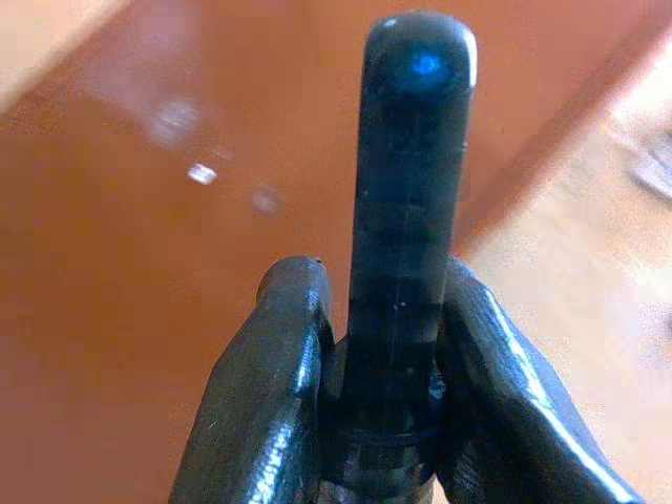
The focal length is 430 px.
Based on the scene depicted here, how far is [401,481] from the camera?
0.069 meters

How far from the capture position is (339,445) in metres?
0.068

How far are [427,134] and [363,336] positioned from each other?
1.19 inches

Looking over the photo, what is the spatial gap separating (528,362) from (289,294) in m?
0.040

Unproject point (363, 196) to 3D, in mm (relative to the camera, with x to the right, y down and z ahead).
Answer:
(4, -7, 61)

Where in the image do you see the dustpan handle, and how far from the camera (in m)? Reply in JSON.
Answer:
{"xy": [404, 210], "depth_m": 0.060}

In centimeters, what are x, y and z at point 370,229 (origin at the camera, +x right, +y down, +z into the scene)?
(0.5, -0.2, 6.1)

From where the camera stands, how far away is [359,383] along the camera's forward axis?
0.065 m

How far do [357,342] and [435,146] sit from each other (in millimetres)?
31

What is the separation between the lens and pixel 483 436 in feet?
0.200

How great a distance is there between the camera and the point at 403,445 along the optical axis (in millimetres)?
66

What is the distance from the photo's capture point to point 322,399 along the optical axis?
0.069 m

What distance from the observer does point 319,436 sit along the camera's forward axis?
68 mm

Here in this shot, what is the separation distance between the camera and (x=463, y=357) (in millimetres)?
66
